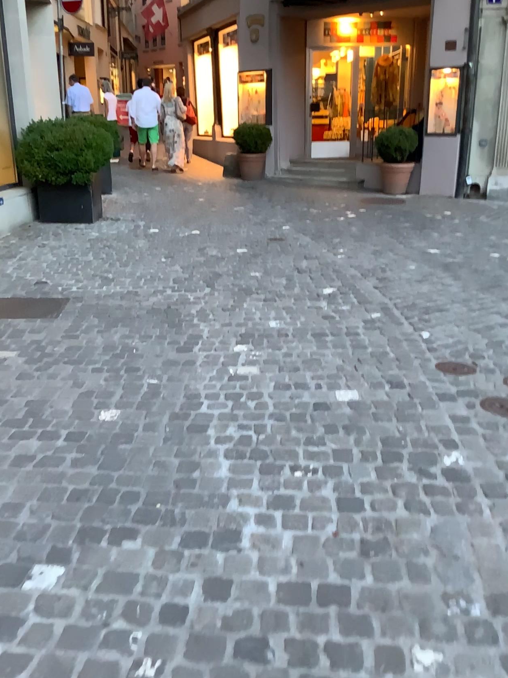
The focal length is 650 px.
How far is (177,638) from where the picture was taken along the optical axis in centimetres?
164

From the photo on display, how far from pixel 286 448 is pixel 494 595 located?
986mm

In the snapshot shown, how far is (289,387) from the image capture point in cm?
313

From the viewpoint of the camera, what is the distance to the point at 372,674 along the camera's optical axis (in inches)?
60.5

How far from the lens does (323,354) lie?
355 cm

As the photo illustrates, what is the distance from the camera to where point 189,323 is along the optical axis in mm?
4040

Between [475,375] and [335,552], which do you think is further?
[475,375]

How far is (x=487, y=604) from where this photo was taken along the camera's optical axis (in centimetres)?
175

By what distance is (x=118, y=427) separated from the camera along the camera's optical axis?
8.98 feet

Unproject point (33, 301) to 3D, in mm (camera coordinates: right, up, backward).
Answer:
(-1507, 253, -4430)

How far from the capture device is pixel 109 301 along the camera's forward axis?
4.47m

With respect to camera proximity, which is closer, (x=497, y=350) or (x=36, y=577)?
(x=36, y=577)

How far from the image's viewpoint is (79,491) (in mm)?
2265

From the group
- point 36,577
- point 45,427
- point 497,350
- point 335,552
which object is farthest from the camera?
point 497,350

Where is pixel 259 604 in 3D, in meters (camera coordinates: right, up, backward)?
(0.01, -0.71, -1.76)

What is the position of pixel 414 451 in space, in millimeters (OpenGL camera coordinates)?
(628, -439, -2534)

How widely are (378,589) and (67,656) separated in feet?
2.72

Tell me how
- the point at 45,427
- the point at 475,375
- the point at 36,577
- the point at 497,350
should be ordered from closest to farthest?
the point at 36,577, the point at 45,427, the point at 475,375, the point at 497,350

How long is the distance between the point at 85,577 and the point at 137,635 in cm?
28

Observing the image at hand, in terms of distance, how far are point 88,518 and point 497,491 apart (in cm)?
139

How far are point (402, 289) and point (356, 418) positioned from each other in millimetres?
2219

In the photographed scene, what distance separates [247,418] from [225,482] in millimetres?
526
